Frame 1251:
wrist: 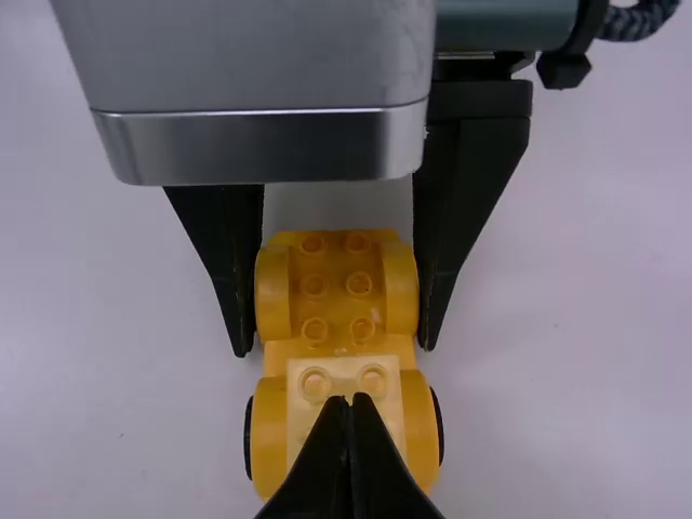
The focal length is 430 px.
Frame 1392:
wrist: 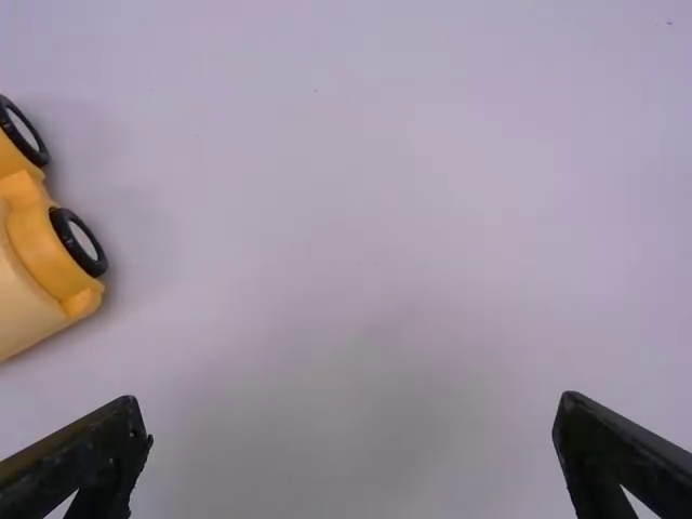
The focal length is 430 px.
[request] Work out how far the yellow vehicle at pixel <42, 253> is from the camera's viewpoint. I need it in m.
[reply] about 0.129m
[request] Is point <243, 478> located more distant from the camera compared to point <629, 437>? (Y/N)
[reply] Y
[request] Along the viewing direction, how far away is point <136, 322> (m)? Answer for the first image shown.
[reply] about 0.166m
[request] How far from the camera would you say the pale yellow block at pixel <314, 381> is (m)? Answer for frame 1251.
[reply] about 0.122m
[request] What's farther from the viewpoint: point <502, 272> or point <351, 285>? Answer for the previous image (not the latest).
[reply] point <502, 272>
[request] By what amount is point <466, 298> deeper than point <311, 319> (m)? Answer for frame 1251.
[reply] about 0.029m
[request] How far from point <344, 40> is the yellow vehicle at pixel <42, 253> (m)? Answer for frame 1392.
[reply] about 0.152m
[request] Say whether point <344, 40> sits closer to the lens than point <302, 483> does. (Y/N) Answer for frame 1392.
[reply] N
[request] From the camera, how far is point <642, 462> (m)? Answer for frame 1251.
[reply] about 0.149m
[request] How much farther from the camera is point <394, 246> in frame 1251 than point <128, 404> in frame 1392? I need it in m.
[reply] 0.060m
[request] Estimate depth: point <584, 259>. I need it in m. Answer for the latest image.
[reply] about 0.191m
